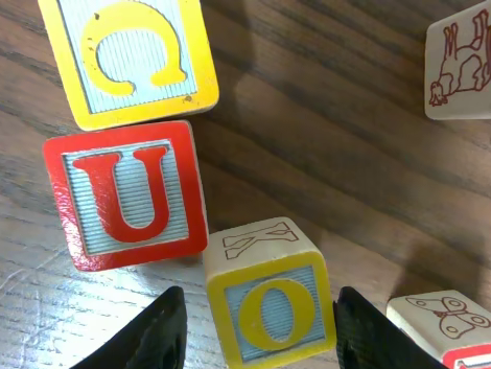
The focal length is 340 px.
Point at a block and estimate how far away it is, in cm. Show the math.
Location: (131, 45)
Edge pixels: (59, 66), (207, 40)
Apparent size = √((207 - 59)² + (66 - 40)²) = 150 px
True size ≈ 2.9 cm
Distance from the camera = focal length × true size / apparent size = 340 × 2.9 / 150 = 6.6 cm
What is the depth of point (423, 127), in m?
0.12
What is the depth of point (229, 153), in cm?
10.5
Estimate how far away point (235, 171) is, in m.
0.11
